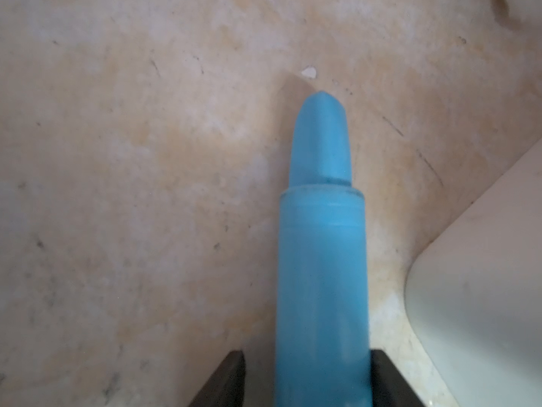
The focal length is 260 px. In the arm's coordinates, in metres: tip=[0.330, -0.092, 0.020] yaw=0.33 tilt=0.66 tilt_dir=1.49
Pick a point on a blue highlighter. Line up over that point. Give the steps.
Blue highlighter: pixel (322, 290)
Where the gripper would land: (304, 364)
Offset right in the image ≈ 0.000 m
Offset up in the image ≈ 0.028 m
Image right, in the arm's axes = (cos(yaw), sin(yaw)) = (cos(0.33), sin(0.33)) = (0.946, 0.324)
Image up, in the arm's axes = (-sin(yaw), cos(yaw)) = (-0.324, 0.946)
Move = offset right * image right + offset up * image up = 0.000 * (0.946, 0.324) + 0.028 * (-0.324, 0.946) = (-0.009, 0.026) m
New position = tip + move = (0.330, -0.092) + (-0.009, 0.026) = (0.321, -0.066) m
Length of the move = sqrt((-0.009)^2 + 0.026^2) = 0.028 m
Already lined up (within 0.02 m)? 0.028 >= 0.02, so no
